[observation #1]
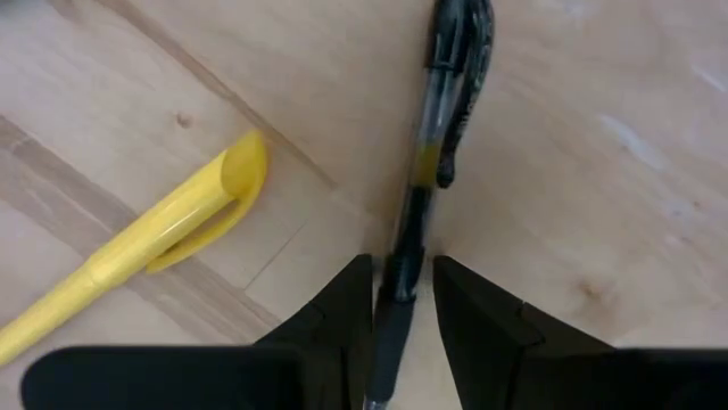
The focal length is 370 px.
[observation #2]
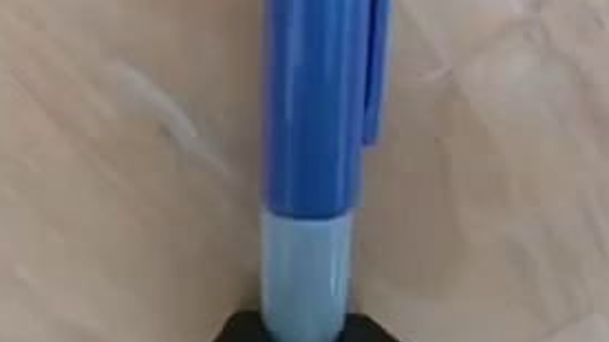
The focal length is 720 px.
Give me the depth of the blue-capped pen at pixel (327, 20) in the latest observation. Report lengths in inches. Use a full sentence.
The depth of the blue-capped pen at pixel (327, 20) in the latest observation is 3.2in.
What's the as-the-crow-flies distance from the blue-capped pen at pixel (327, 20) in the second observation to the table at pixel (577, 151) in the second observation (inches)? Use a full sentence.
The Euclidean distance from the blue-capped pen at pixel (327, 20) in the second observation to the table at pixel (577, 151) in the second observation measures 1.6in.
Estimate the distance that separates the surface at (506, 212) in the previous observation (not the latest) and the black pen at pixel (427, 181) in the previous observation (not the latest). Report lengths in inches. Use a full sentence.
The distance separating the surface at (506, 212) in the previous observation (not the latest) and the black pen at pixel (427, 181) in the previous observation (not the latest) is roughly 0.9in.
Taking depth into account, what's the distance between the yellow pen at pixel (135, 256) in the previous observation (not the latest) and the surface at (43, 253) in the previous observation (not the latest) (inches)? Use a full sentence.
From the yellow pen at pixel (135, 256) in the previous observation (not the latest) to the surface at (43, 253) in the previous observation (not the latest) it is 1.3in.
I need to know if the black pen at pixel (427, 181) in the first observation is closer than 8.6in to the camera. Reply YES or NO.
YES
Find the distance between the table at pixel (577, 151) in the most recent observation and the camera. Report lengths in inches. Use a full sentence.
Relative to the camera, the table at pixel (577, 151) in the most recent observation sits at a depth of 3.8in.
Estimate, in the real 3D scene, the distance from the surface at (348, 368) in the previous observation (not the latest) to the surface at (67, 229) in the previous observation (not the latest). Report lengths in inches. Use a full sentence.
The direct distance between the surface at (348, 368) in the previous observation (not the latest) and the surface at (67, 229) in the previous observation (not the latest) works out to 3.7in.
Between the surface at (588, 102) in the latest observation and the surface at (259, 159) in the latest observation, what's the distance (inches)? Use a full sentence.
The distance from the surface at (588, 102) in the latest observation to the surface at (259, 159) in the latest observation is 1.7in.
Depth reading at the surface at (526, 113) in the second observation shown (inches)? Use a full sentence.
The surface at (526, 113) in the second observation shown is at a depth of 3.8in.
